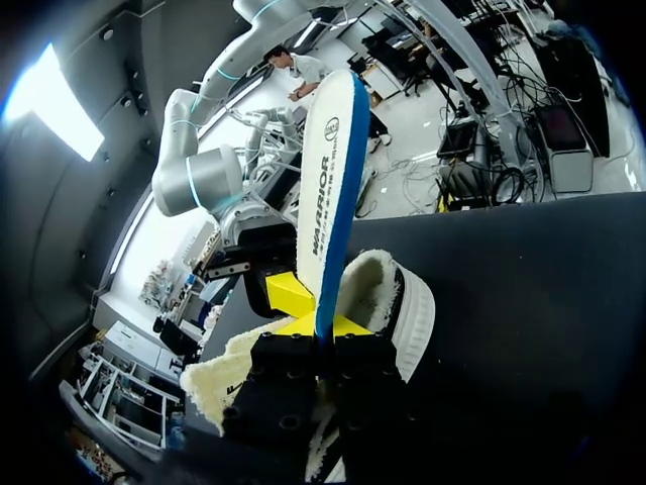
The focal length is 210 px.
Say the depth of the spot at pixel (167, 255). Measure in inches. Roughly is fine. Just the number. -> 143
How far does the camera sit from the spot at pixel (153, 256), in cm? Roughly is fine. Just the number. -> 346
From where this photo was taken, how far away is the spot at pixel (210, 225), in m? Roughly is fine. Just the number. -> 4.08
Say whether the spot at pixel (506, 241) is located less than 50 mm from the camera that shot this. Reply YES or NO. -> NO
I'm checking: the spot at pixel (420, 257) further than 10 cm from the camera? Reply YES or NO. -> YES
